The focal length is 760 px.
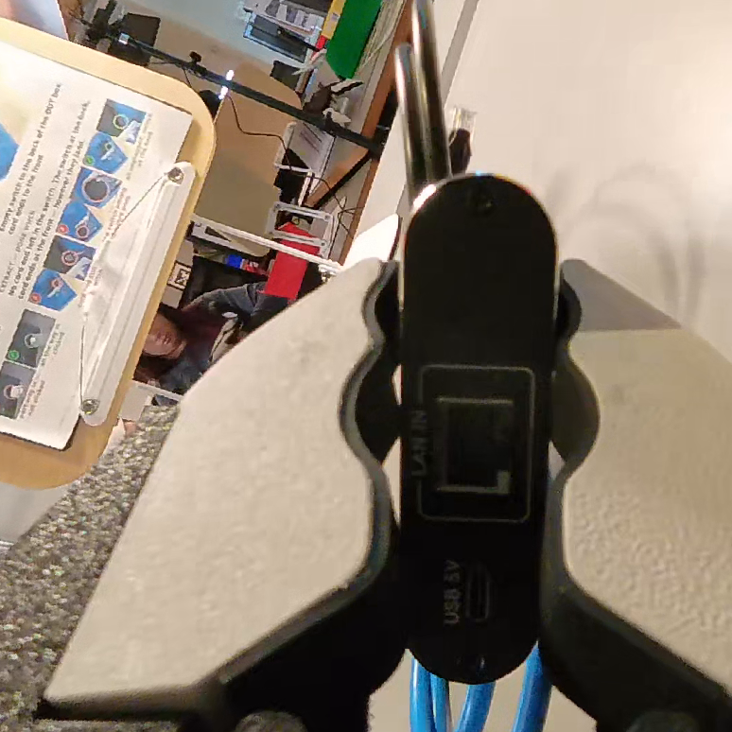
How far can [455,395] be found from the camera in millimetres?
106

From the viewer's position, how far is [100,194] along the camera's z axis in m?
0.63

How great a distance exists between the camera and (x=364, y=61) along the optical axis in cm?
226.7

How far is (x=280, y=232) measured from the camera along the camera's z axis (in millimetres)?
1966

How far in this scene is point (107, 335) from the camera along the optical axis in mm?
630

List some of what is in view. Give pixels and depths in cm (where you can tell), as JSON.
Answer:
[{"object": "blue ethernet cord", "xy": [473, 717]}, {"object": "black switch", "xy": [473, 426], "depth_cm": 10.7}]

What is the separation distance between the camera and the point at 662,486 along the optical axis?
0.08m

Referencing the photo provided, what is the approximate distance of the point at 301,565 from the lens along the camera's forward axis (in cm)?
7.6
